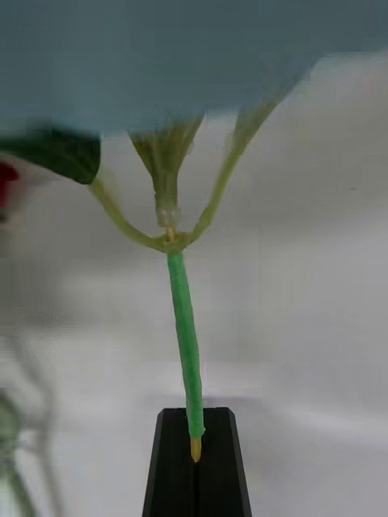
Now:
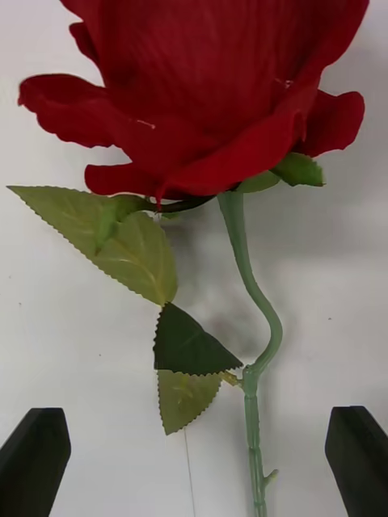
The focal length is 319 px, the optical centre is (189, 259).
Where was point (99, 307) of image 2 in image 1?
out of view
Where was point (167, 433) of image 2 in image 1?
out of view
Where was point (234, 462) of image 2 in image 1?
out of view
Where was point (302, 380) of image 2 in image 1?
[74, 449]
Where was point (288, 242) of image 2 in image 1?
[26, 315]
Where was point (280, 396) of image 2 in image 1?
[60, 466]
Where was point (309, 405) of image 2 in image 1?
[86, 474]
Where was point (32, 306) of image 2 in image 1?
out of view
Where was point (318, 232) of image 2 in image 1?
[49, 304]
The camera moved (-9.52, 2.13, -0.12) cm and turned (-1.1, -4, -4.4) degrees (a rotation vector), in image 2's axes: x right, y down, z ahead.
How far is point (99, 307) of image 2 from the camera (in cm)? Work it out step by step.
Same point in image 1: out of view, so can't triangulate
Depth by eye ~ 16.5 cm
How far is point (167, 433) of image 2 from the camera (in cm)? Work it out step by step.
Same point in image 1: out of view, so can't triangulate
Depth by eye ~ 16.4 cm
